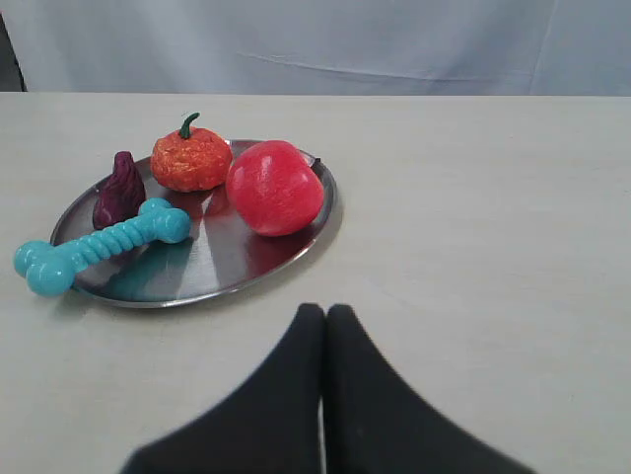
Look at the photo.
Query: The red fruit at (274, 190): how wide? Round it. Say it as you would aloud.
Result: seven centimetres
Query: distance from camera to the red fruit at (274, 190)? Round it. Say it as you would aloud.
Result: thirty-eight centimetres
